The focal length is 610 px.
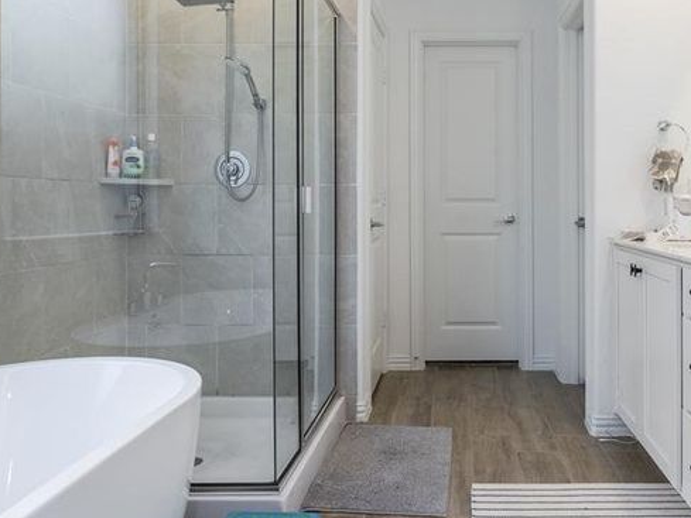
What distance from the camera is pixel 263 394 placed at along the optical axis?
2.24 metres

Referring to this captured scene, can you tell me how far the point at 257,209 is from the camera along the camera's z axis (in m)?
2.26

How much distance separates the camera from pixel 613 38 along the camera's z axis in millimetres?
2417

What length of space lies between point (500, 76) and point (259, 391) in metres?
2.43

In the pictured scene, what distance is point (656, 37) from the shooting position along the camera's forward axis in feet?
7.85

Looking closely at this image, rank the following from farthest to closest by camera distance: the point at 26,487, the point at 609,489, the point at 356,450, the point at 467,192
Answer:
1. the point at 467,192
2. the point at 356,450
3. the point at 609,489
4. the point at 26,487

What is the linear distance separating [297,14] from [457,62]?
160 centimetres

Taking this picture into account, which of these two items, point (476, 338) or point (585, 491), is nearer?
point (585, 491)

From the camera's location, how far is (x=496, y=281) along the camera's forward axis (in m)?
3.76

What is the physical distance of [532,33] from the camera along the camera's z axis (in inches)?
137

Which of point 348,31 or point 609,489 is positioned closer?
point 609,489

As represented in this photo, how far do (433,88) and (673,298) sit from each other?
7.57 ft

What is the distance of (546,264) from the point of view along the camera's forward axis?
11.7 feet

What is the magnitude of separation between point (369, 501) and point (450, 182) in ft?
6.87

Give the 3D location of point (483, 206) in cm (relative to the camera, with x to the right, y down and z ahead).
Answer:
(87, -33, 371)

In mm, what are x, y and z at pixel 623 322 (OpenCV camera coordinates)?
(1126, 260, 2337)

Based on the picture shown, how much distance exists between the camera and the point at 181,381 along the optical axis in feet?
5.31

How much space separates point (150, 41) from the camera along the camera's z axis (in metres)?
2.44

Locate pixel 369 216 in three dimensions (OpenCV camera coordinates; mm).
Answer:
(133, -215, 3038)

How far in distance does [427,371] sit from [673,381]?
2031 millimetres

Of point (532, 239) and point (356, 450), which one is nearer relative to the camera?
point (356, 450)

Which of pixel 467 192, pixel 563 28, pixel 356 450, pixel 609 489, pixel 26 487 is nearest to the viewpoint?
pixel 26 487

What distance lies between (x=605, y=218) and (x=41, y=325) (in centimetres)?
218
